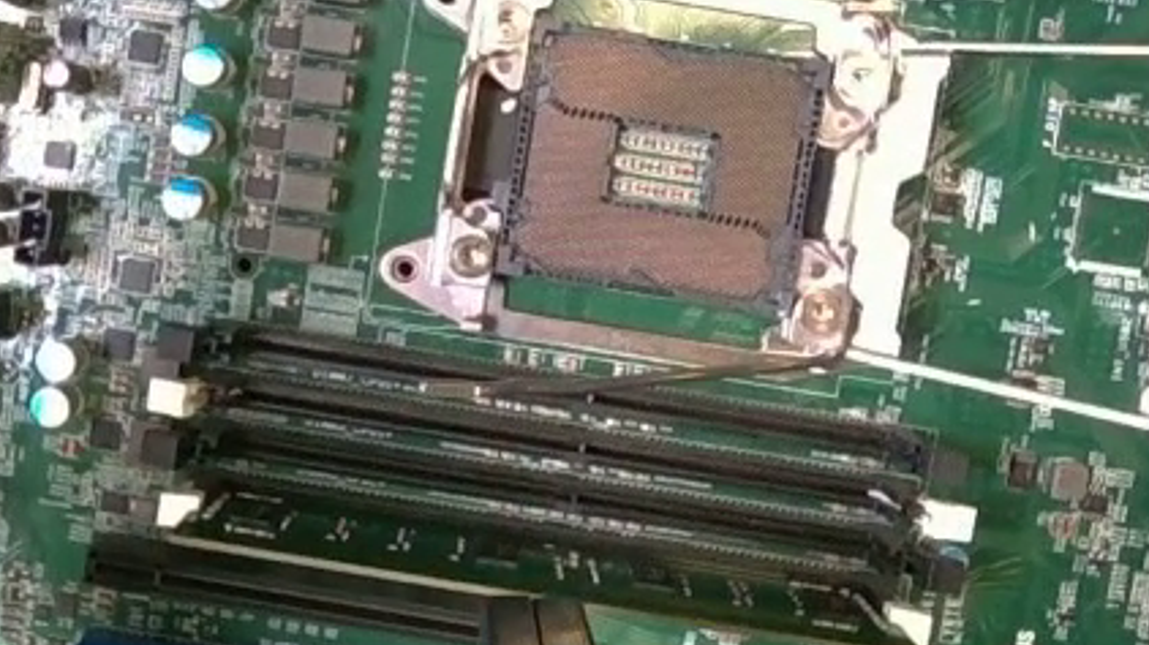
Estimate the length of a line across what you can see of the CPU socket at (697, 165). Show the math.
True size ~ 8.7 cm
Edge pixels: (449, 131), (894, 192)
Size in pixels = sqrt((894 - 449)**2 + (192 - 131)**2) = 449 px
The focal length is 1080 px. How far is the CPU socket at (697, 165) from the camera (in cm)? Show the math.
Distance = focal length * true size / size in pixels = 1080 * 8.7 / 449 = 20.9 cm
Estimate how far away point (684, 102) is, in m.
0.214
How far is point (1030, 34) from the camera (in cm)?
21.4
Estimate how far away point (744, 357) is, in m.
0.216
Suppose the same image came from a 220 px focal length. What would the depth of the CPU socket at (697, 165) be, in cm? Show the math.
Distance = focal length * true size / size in pixels = 220 * 8.7 / 449 = 4.3 cm
